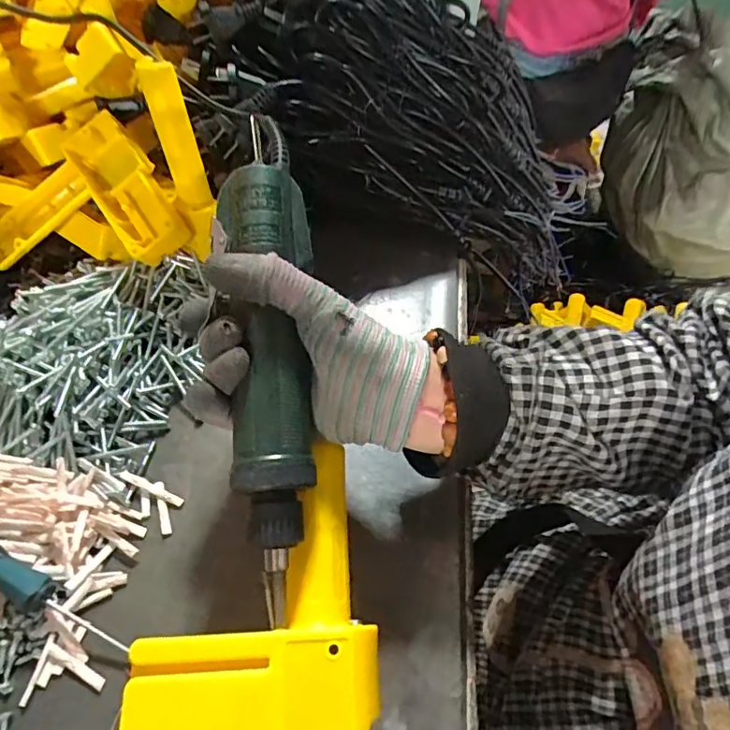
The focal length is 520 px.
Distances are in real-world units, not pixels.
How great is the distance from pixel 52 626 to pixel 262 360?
19.2 centimetres

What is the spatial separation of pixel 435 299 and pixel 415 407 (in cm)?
20.9

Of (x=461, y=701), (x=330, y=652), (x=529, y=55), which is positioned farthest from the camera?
(x=529, y=55)

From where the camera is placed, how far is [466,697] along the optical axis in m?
0.283

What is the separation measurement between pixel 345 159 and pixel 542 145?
1173 mm

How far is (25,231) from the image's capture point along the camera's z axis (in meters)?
0.431

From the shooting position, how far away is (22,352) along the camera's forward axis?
1.166 feet

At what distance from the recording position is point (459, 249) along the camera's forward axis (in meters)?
0.494

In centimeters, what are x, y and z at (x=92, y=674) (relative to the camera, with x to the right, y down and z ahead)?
(-14.6, 16.5, 28.0)

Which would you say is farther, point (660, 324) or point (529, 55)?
point (529, 55)

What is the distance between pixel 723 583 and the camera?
0.682ft

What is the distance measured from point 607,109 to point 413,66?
1165 millimetres

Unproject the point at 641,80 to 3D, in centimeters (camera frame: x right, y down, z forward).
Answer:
(73.0, -75.0, 138.4)

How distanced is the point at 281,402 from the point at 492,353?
11.9 cm

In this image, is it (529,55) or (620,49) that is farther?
(529,55)

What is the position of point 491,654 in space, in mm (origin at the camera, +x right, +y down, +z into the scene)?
(99, 225, 408)

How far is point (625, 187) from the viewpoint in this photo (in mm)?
1382

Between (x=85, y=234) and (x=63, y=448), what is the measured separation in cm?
18.2

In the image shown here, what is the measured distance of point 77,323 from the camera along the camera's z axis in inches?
14.82

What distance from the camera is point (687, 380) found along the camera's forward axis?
0.295m

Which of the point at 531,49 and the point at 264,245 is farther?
the point at 531,49

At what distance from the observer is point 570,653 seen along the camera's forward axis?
335 mm

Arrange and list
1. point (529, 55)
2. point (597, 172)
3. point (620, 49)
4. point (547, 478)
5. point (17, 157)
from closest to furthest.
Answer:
point (547, 478) < point (17, 157) < point (620, 49) < point (529, 55) < point (597, 172)
